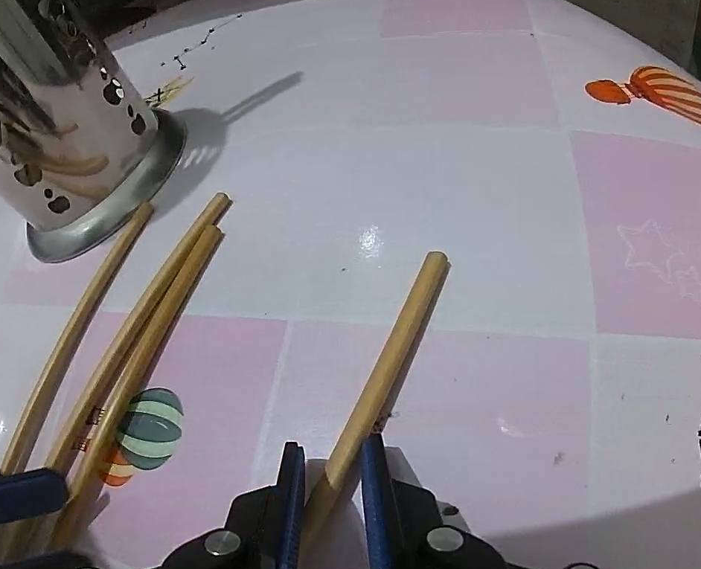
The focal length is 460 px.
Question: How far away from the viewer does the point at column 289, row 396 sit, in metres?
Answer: 0.142

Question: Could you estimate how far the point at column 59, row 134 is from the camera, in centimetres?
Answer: 17.5

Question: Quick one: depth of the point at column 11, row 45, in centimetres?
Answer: 13.5

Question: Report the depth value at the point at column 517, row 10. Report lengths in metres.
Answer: 0.248

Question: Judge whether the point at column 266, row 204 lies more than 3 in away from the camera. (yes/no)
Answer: Yes.

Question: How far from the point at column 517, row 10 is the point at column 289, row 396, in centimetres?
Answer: 27.6

